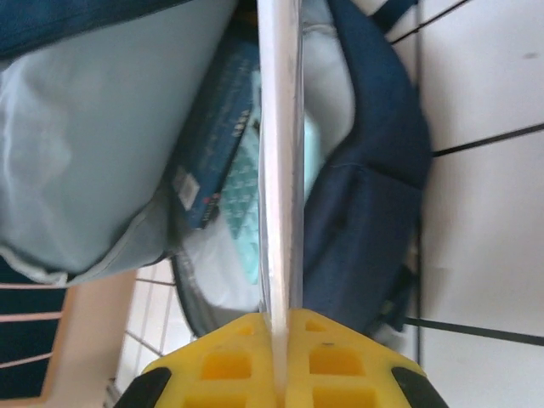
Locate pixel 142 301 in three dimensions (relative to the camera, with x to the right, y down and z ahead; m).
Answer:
(-0.237, 0.172, 0.613)

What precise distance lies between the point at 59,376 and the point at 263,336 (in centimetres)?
73.2

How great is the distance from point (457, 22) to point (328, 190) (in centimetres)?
14.4

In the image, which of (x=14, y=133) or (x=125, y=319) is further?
(x=125, y=319)

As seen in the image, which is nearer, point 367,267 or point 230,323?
point 230,323

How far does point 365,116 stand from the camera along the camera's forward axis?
197 millimetres

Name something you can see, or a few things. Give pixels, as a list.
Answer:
- thin clear pack (280,144)

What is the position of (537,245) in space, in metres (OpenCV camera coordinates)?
(0.123, 0.017, 0.153)

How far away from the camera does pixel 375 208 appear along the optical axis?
0.176 m

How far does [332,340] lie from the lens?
0.073 meters

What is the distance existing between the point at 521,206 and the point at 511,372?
77mm

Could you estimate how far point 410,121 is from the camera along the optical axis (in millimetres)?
190

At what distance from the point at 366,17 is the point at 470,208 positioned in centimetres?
15.0

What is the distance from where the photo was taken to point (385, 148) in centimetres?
18.4

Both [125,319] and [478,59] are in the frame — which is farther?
[125,319]

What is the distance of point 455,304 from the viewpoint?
176 millimetres

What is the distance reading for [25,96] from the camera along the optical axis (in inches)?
8.00

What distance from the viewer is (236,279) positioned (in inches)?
13.09
